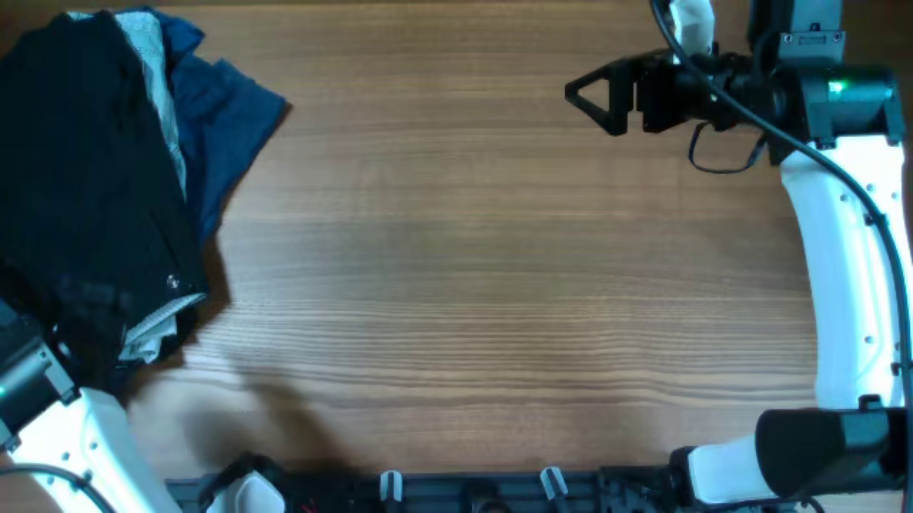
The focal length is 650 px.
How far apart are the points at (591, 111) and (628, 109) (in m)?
0.05
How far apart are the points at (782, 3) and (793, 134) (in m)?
0.11
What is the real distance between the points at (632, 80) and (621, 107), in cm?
2.6
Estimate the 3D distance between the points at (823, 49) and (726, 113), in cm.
8.8
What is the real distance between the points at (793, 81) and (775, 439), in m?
0.26
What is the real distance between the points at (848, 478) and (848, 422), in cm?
6.2
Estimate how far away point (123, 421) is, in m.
0.48
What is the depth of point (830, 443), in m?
0.40
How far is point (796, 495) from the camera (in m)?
0.45
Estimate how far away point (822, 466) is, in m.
0.41
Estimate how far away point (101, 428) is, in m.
0.45
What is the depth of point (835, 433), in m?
0.40
